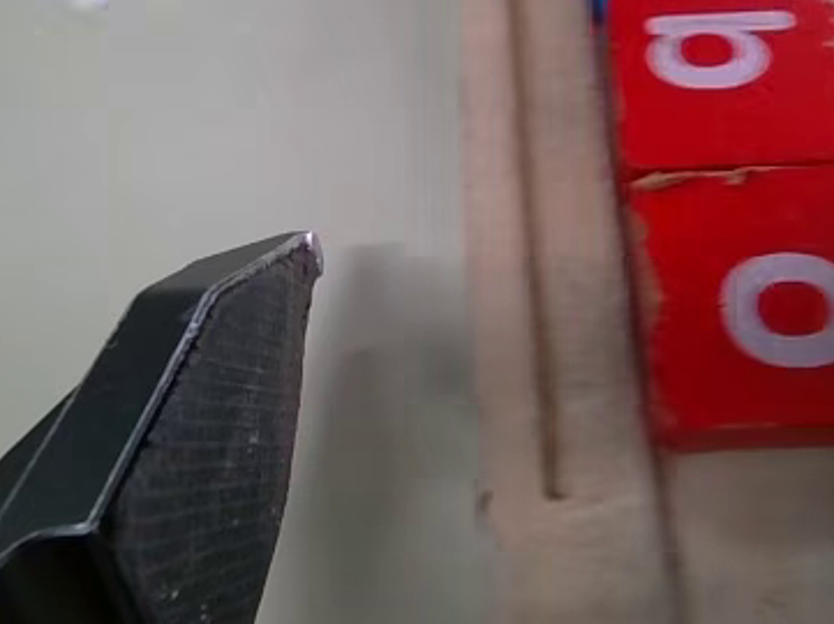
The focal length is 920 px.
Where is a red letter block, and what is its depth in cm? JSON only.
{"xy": [786, 322], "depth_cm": 9.6}
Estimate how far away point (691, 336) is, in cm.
9.5
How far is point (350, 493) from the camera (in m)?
0.098
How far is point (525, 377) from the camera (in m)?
0.101
